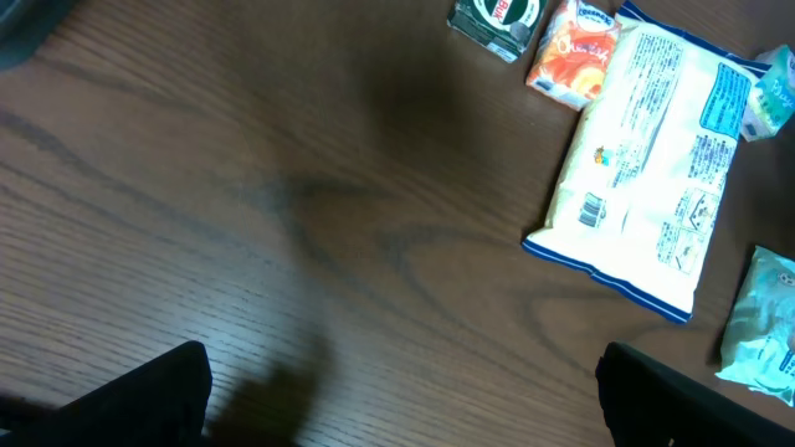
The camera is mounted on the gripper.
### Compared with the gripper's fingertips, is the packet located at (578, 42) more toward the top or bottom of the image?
top

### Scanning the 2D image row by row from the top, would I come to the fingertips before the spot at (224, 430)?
yes

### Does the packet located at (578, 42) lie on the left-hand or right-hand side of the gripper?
right

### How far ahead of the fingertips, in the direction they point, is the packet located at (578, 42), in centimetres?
26.3

